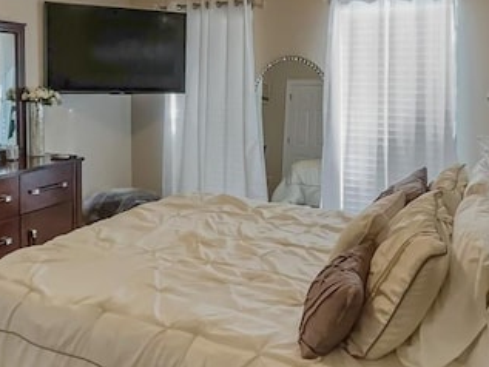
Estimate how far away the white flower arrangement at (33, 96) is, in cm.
395.8
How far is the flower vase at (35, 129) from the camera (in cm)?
401.2
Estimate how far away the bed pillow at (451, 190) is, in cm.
241.3
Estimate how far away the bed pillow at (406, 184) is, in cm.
259.4
